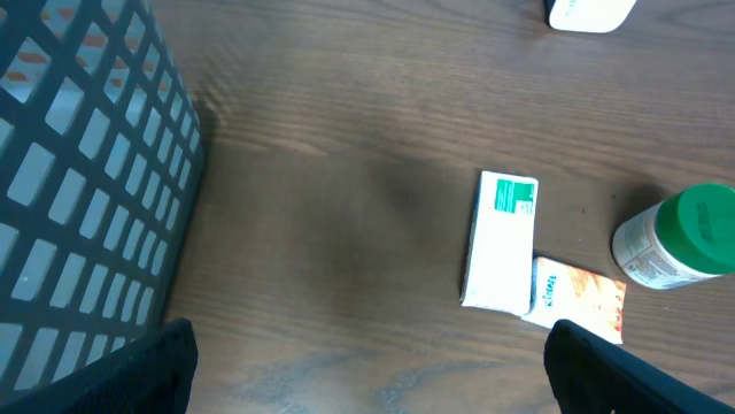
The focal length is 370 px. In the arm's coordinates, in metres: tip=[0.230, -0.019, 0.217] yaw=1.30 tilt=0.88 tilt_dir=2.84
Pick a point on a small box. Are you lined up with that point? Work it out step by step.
Small box: pixel (496, 291)
Spot straight below the gripper: (358, 365)
Offset right in the picture ≈ 0.109 m
Offset up in the picture ≈ 0.055 m
Picture right, in the arm's axes = (cos(yaw), sin(yaw)) = (cos(1.30), sin(1.30)) = (0.267, 0.964)
Picture up, in the arm's axes = (-sin(yaw), cos(yaw)) = (-0.964, 0.267)
Move = offset right × picture right + offset up × picture up = 0.109 × (0.267, 0.964) + 0.055 × (-0.964, 0.267) = (-0.024, 0.120) m
Target = tip + move = (0.230, -0.019) + (-0.024, 0.120) = (0.206, 0.101) m
Distance to move = √((-0.024)² + 0.120²) = 0.122 m
Lined up (within 0.02 m)? 0.122 ≥ 0.02, so no
